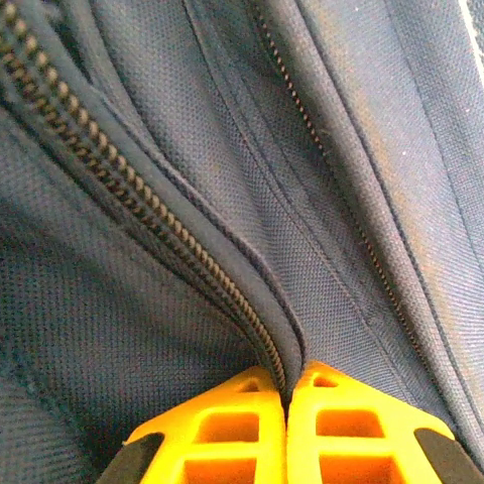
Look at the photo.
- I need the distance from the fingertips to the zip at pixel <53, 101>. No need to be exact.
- ~0.07 metres
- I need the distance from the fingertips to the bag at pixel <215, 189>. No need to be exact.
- ~0.05 metres
